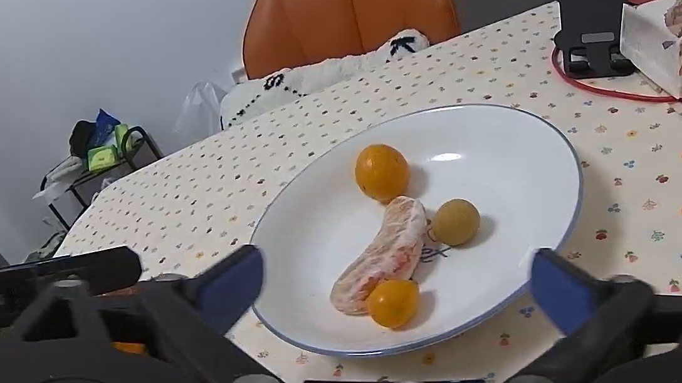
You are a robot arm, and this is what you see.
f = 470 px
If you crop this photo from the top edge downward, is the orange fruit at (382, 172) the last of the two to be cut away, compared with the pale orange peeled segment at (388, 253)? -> No.
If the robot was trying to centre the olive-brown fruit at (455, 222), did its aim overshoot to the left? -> Yes.
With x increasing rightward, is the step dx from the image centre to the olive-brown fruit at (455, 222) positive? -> Yes.
